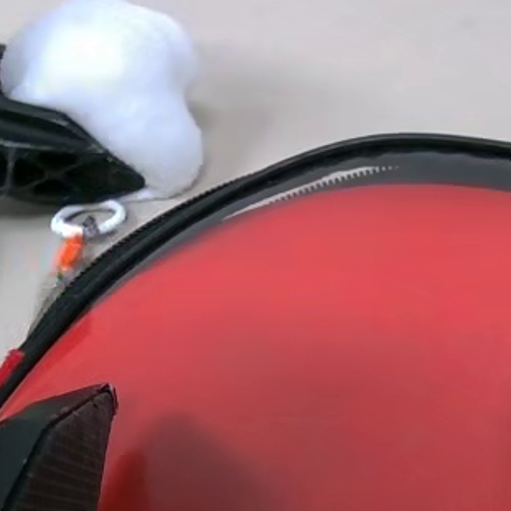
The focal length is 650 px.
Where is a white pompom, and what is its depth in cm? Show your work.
Pixel: (111, 61)
Endpoints: (41, 18), (201, 147)
Size in the image = sqrt((201 - 41)**2 + (147 - 18)**2) = 206 px
True size ~ 5.9 cm
Distance = focal length * true size / size in the image = 650 * 5.9 / 206 = 18.6 cm
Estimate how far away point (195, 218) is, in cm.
14.8
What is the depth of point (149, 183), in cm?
20.0
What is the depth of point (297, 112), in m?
0.223
